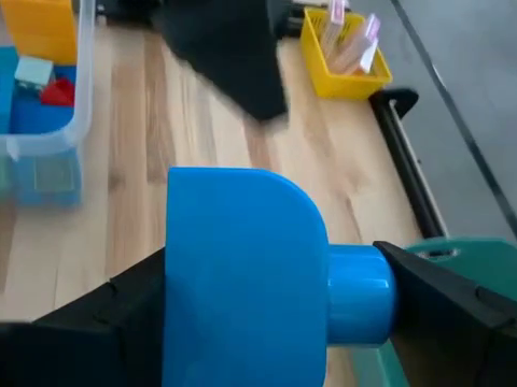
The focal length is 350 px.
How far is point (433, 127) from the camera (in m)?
2.023
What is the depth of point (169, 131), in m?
0.455
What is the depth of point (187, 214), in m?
0.080
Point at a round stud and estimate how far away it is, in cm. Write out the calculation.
Position in the image: (361, 296)
Endpoints: (361, 344), (363, 245)
Size in pixels = √((363 - 361)² + (344 - 245)²) = 99 px
True size ≈ 2.5 cm
Distance from the camera = focal length · true size / size in pixels = 350 · 2.5 / 99 = 8.8 cm
